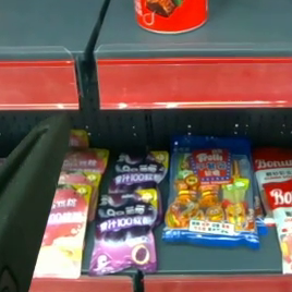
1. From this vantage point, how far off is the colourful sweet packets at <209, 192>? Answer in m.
0.638 m.
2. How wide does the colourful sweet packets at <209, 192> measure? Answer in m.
0.149 m.
